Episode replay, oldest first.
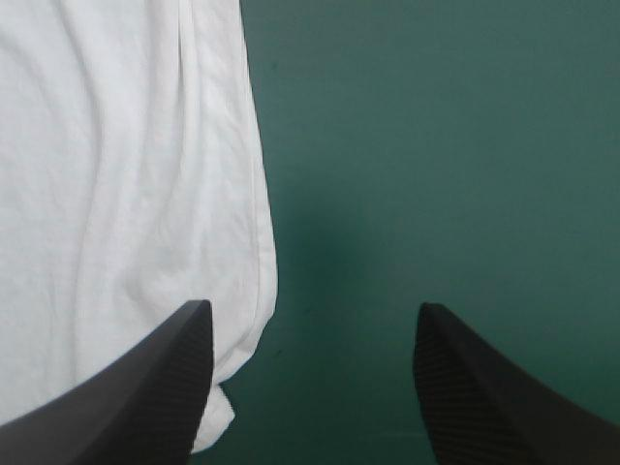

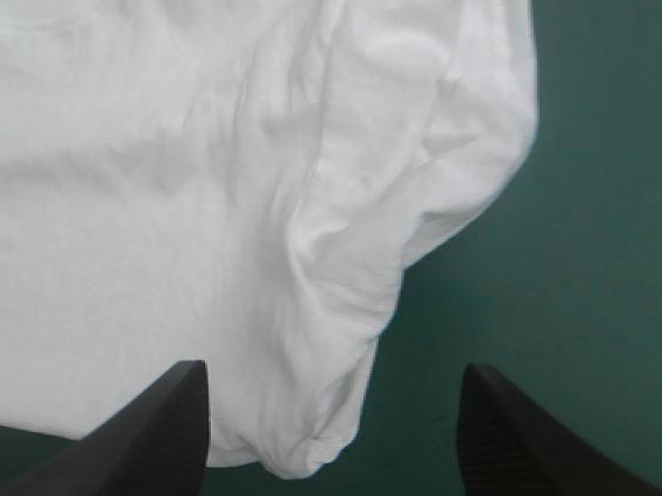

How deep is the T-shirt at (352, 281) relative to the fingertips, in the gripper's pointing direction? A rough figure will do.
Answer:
123 millimeters from the fingertips.
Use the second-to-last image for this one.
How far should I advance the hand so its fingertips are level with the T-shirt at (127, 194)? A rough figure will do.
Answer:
160 millimeters in the pointing direction.
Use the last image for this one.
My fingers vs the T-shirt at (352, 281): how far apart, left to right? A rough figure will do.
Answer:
My estimate is 9 millimeters right.
